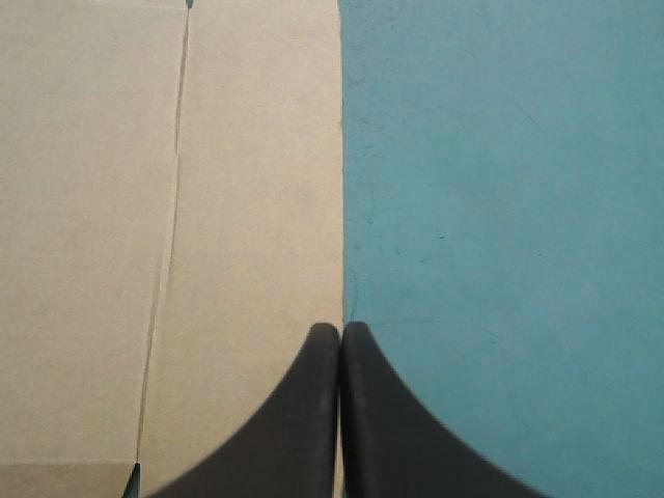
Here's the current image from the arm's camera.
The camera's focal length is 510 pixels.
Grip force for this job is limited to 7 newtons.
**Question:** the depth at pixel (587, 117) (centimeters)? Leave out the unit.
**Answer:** 32.9

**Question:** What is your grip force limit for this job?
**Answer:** 7 newtons

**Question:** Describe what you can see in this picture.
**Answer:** A creased piece of brown cardboard lies on the left over a scuffed blue-green surface, with two dark gripper fingers reaching in from the bottom.

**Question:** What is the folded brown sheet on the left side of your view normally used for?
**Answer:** Making boxes and packaging

